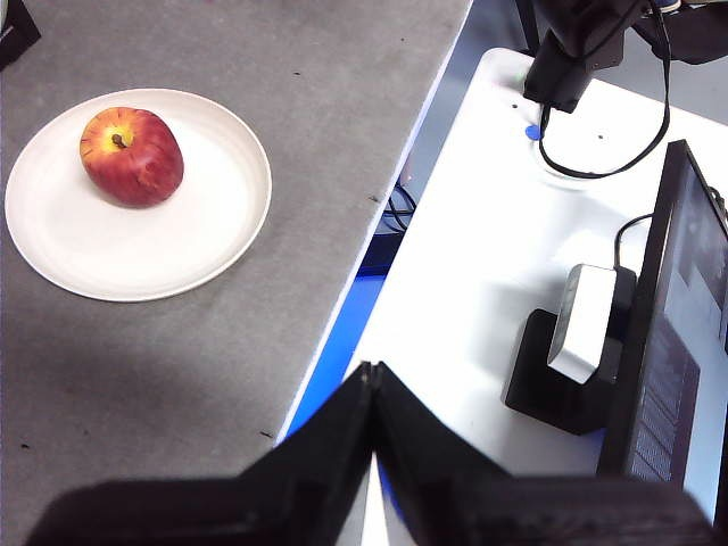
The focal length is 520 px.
### Give the 3D distance separating the surface at (230, 109) and the surface at (117, 474). Reply in plain English.
My estimate is 33.1 centimeters.

### Out of the surface at (230, 109) and the surface at (117, 474), which is closer in? Reply in plain English.
Going with the surface at (117, 474).

### Tell me how far into the scene the surface at (697, 458) sits, measured from the camera. Reply in plain English.
It's about 33.5 centimeters away.

### For this image, determine the depth of the surface at (116, 66). Reply in plain English.
Depth: 50.1 centimeters.

